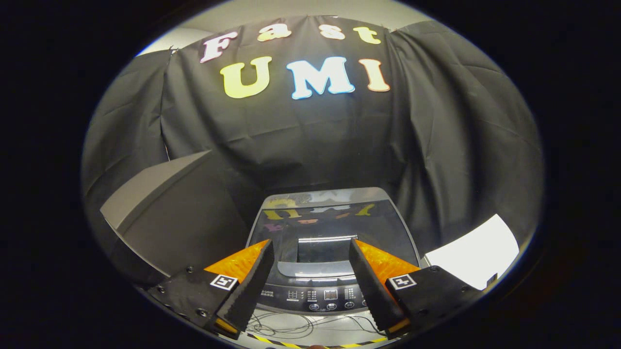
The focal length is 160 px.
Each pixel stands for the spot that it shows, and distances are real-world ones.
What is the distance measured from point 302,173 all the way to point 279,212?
20.60 inches

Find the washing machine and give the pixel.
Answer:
(334, 252)

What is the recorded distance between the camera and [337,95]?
0.765 metres

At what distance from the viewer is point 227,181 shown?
0.866 metres

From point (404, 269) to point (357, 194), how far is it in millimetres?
341

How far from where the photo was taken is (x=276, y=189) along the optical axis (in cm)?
93.3

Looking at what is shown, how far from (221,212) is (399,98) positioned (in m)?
1.112

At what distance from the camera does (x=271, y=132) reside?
2.661 feet

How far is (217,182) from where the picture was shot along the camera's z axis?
34.5cm

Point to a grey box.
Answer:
(164,214)

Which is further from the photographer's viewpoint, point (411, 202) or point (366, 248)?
point (411, 202)

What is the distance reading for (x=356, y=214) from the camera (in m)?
0.371

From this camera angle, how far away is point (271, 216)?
0.394 m

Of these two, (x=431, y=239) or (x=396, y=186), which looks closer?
(x=431, y=239)

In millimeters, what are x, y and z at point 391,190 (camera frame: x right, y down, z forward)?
(583, 118, 1083)

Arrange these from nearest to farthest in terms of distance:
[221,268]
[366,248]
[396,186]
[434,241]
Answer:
[221,268] < [366,248] < [434,241] < [396,186]

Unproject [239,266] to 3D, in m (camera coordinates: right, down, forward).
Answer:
(-0.055, 0.076, 0.086)

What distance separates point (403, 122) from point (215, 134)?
1161 millimetres

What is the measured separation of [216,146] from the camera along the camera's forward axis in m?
0.786
